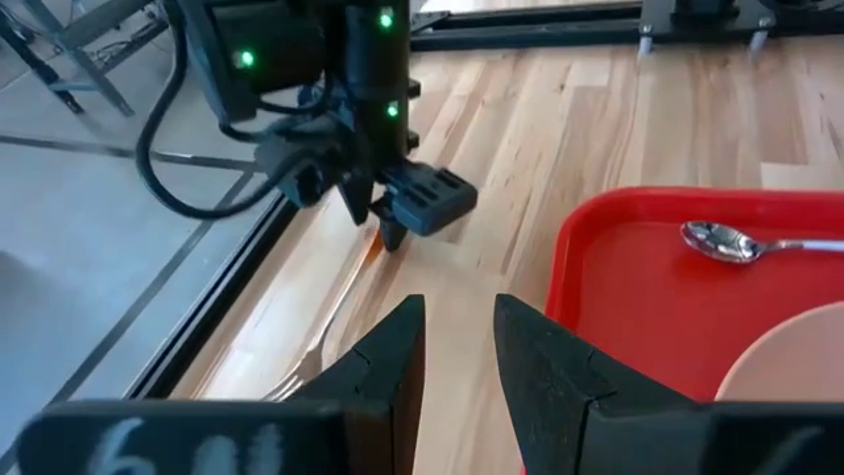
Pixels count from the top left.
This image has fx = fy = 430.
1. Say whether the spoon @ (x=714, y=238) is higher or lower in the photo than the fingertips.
higher
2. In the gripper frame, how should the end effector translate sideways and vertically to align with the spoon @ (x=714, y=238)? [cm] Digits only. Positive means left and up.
[-19.5, -4.6]
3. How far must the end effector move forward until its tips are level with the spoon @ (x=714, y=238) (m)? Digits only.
0.189
